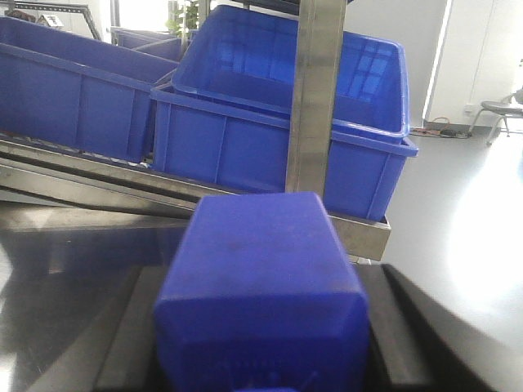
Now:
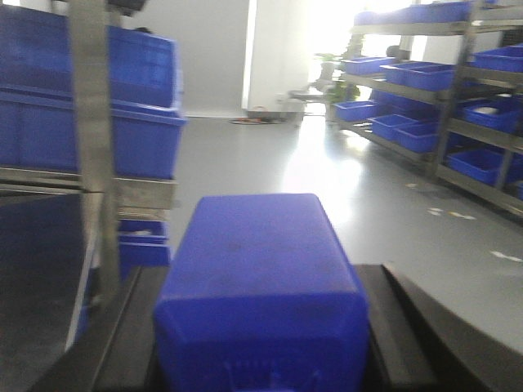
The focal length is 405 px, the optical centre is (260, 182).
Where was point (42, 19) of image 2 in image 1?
[254, 20]
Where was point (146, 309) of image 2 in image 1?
on the gripper
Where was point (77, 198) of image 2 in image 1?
hidden
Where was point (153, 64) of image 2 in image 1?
[365, 73]
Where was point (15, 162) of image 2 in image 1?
[213, 180]
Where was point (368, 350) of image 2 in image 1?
on the gripper
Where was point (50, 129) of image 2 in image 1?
[253, 148]
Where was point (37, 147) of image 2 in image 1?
[238, 167]
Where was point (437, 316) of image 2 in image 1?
on the gripper
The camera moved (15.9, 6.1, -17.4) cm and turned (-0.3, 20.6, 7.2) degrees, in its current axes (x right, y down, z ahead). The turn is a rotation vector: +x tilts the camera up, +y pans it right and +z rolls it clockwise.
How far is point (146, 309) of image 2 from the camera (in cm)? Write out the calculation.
Same point in image 1: it moves with the camera, so can't triangulate
Depth ~ 9.2 cm
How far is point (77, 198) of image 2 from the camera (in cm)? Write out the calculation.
Same point in image 1: hidden, so can't triangulate
Depth ~ 80.1 cm
